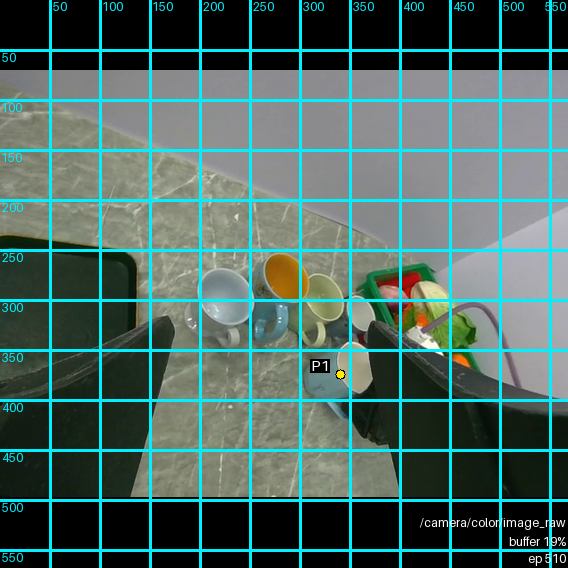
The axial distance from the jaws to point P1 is 14 cm.
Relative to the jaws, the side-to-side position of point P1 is 9 cm right.
